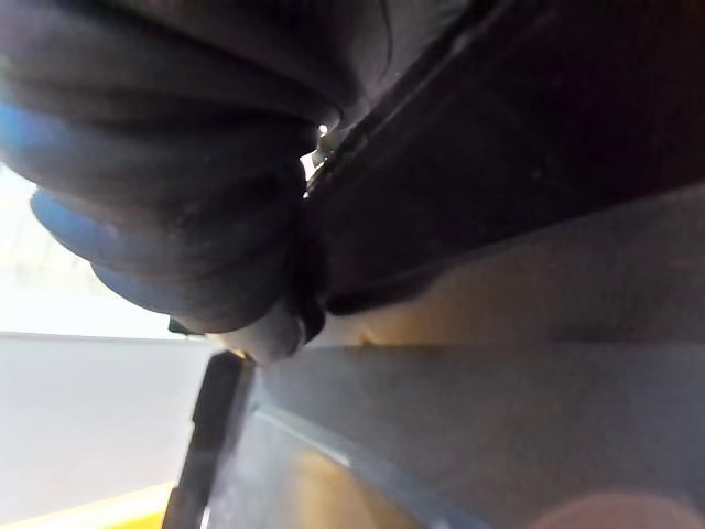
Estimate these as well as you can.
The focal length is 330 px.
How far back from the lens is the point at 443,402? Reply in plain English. Estimated at 7.8 centimetres.
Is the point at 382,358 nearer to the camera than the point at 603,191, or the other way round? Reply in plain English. The point at 603,191 is closer to the camera.
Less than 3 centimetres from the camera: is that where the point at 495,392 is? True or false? False
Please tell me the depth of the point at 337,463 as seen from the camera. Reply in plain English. It's about 10.4 centimetres away.
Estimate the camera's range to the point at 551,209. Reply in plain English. About 6.1 centimetres.
